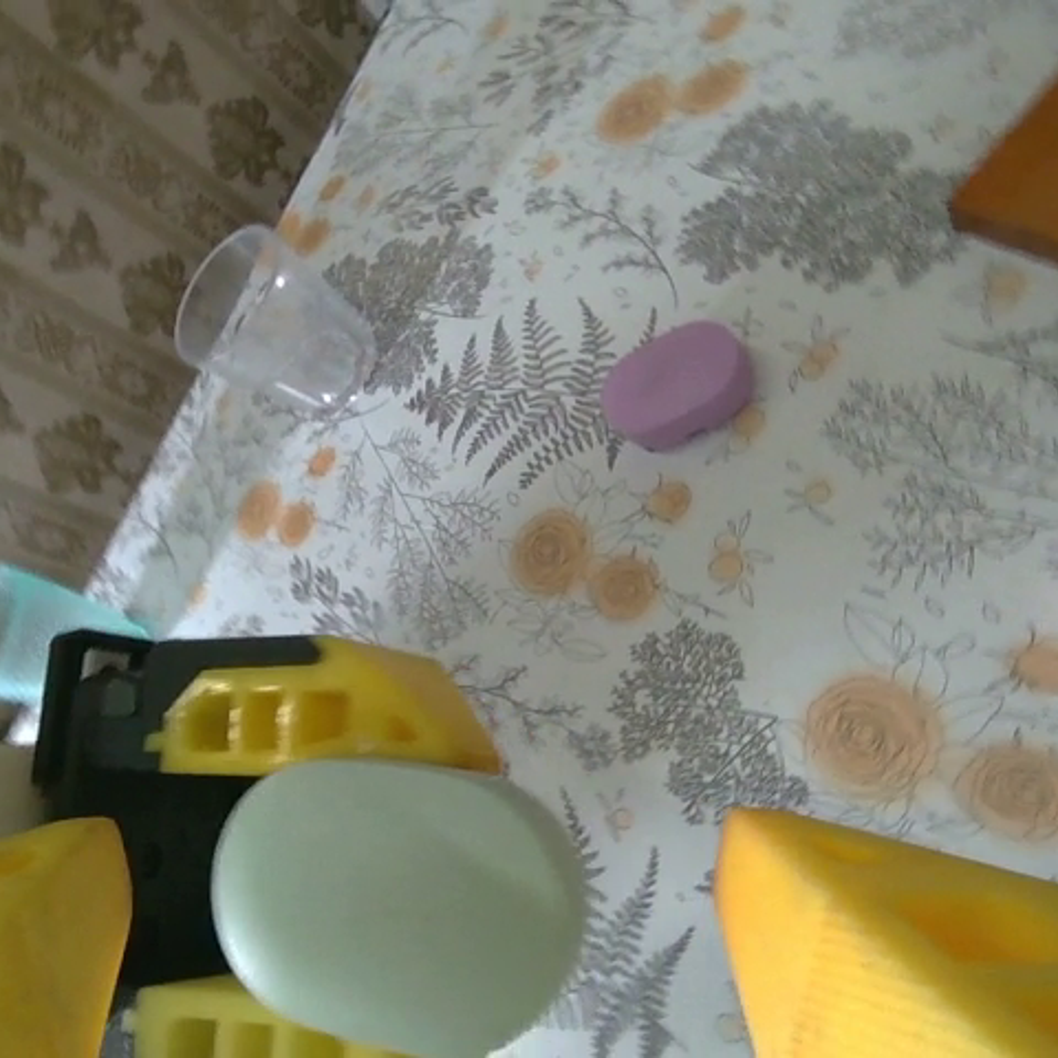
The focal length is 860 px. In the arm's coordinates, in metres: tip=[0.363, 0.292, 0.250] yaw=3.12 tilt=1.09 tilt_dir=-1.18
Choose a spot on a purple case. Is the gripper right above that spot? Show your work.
Purple case: at (686, 380)
Spot straight below the gripper: (902, 936)
Error right in the image ≈ -0.017 m
Error up in the image ≈ 0.200 m
Image right, in the arm's axes = (cos(yaw), sin(yaw)) = (cos(3.12), sin(3.12)) = (-1.000, 0.022)
Image up, in the arm's axes = (-sin(yaw), cos(yaw)) = (-0.022, -1.000)
Move = error right * image right + error up * image up = -0.017 * (-1.000, 0.022) + 0.200 * (-0.022, -1.000) = (0.013, -0.200) m
Target = tip + move = (0.363, 0.292) + (0.013, -0.200) = (0.376, 0.092) m
Distance to move = sqrt(0.013^2 + (-0.200)^2) = 0.200 m
Lined up (within 0.02 m)? 0.200 >= 0.02, so no
